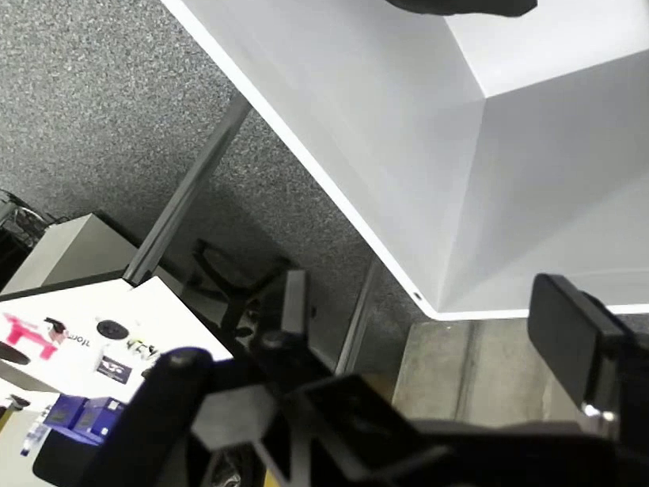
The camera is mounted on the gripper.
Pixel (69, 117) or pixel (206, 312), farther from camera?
pixel (206, 312)
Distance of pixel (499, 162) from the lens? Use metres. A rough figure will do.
0.8
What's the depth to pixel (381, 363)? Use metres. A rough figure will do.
2.7
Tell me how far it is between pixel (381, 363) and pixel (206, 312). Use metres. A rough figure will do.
0.9
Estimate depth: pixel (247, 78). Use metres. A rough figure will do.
0.5
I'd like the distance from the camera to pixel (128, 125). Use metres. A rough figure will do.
1.8
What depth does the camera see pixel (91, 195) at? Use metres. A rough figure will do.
2.3
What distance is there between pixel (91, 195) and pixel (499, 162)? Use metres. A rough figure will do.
1.9
